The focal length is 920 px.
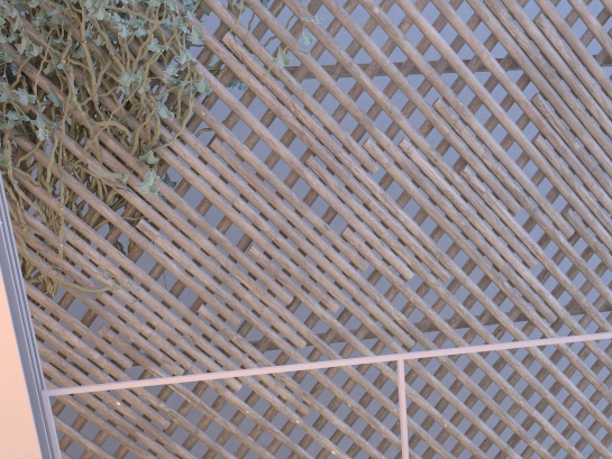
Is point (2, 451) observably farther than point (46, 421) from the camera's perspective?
No

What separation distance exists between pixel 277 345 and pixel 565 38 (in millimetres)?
1307

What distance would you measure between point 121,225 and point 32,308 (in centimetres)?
36

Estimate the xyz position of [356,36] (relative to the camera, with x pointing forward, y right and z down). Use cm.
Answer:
(314, 16, -52)

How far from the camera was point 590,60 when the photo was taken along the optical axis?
3.32m

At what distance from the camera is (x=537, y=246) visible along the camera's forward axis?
3.29 meters

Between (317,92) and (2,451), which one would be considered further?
(317,92)

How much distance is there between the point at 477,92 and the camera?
3233mm

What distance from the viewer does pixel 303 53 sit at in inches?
117

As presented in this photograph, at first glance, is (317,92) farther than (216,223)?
No

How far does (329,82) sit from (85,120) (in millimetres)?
721

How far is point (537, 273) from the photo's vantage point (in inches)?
181

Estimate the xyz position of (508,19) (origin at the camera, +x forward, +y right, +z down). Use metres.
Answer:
(3.25, 0.62, -0.59)

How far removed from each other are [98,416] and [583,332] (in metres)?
1.69

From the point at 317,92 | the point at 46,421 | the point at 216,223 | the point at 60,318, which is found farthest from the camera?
the point at 216,223

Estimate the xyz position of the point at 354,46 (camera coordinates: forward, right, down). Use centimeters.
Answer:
(320, 15, -50)

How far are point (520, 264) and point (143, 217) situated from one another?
4.05 feet

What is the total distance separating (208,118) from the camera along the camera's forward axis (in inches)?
119

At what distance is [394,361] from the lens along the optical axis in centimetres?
324

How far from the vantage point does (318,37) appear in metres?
3.11

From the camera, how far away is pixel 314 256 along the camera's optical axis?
311 centimetres

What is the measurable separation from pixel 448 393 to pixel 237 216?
902mm

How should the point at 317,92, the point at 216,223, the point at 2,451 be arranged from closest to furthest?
the point at 2,451 < the point at 317,92 < the point at 216,223
